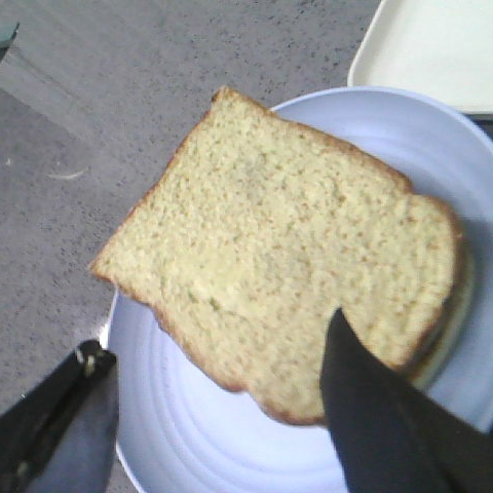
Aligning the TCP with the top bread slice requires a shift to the right.
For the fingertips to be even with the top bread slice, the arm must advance 0.108 metres.
